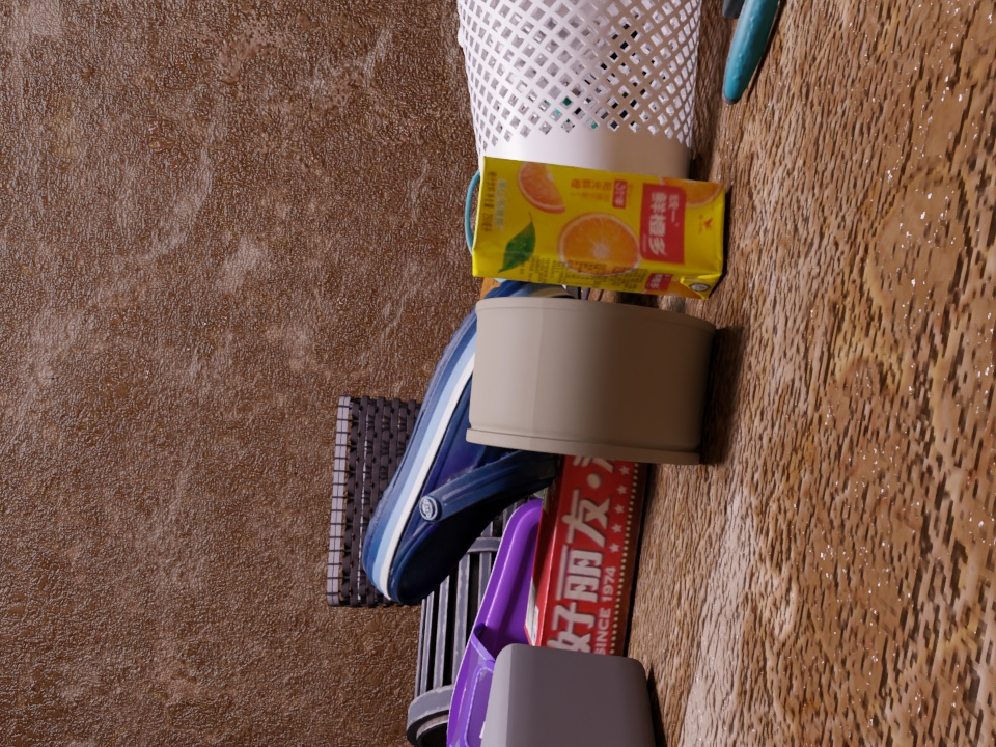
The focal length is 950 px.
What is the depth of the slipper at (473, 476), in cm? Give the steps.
Edge pixels: (550, 286), (416, 603)
True size across the view ≈ 22.8 cm
Size in the image = √((550 − 416)² + (603 − 286)²) = 344 px
Distance from the camera = focal length × true size ÷ size in the image = 950 × 22.8 ÷ 344 = 63.0 cm
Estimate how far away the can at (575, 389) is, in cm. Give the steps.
Edge pixels: (473, 368), (706, 389)
True size across the view ≈ 12.4 cm
Size in the image = √((706 − 473)² + (389 − 368)²) = 234 px
Distance from the camera = focal length × true size ÷ size in the image = 950 × 12.4 ÷ 234 = 50.3 cm
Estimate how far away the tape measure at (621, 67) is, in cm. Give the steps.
Edge pixels: (621, 10), (621, 130)
True size across the view ≈ 9.4 cm
Size in the image = 130 − 10 = 120 px
Distance from the camera = focal length × true size ÷ size in the image = 950 × 9.4 ÷ 120 = 74.4 cm
